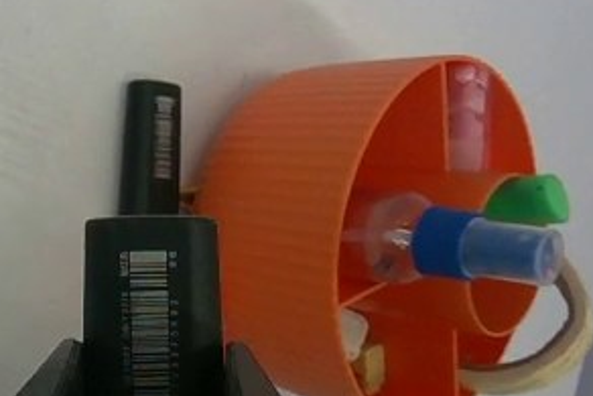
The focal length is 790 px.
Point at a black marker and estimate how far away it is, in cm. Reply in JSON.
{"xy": [153, 135], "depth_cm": 31.1}
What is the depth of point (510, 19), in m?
0.509
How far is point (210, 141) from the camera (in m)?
0.347
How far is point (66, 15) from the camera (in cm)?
29.1
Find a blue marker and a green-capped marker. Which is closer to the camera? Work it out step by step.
Blue marker: pixel (464, 240), depth ≈ 24.0 cm
Green-capped marker: pixel (531, 202), depth ≈ 28.5 cm
Comparison: 24.0 < 28.5
Closer: blue marker
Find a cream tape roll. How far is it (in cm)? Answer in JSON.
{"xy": [551, 348], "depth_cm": 31.8}
